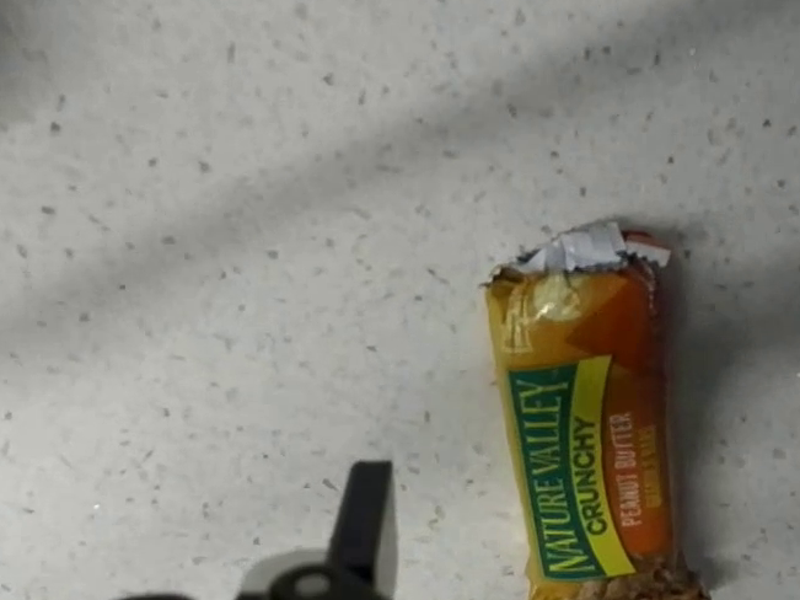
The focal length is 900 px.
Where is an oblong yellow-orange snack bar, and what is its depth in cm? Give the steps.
Location: (576, 296)
Endpoints: (510, 445), (666, 426)
Span in pixels = √((666 − 510)² + (445 − 426)²) = 157 px
Actual span ≈ 3.9 cm
Distance = focal length × actual span / span in pixels = 900 × 3.9 / 157 = 22.4 cm
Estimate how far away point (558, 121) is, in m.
0.208
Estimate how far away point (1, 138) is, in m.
0.204
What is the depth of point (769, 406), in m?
0.250
